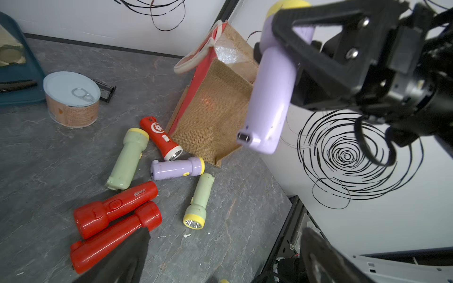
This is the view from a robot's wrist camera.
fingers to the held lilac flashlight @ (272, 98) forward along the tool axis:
7 centimeters.
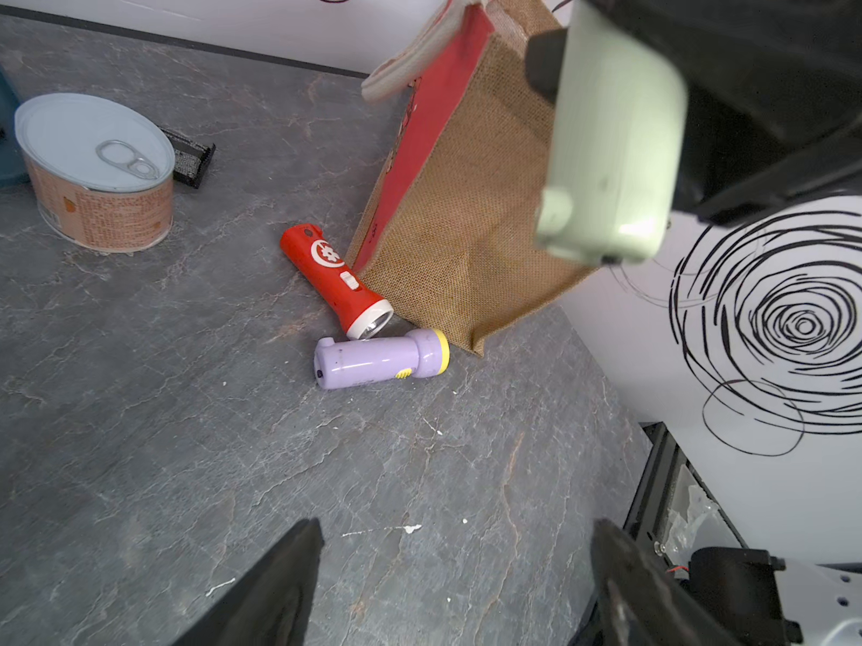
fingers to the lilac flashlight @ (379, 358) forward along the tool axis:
21 centimeters.
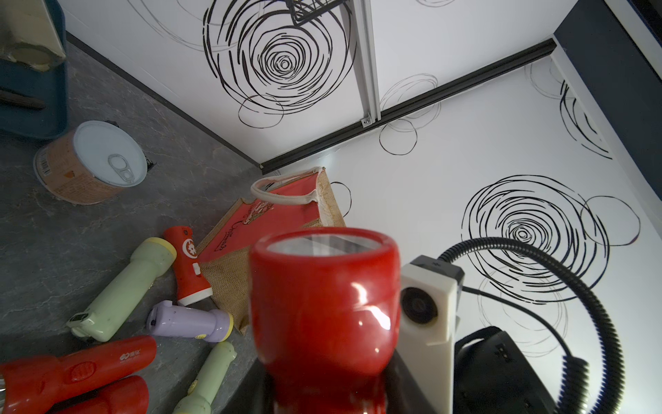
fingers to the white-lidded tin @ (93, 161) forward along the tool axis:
18 centimeters.
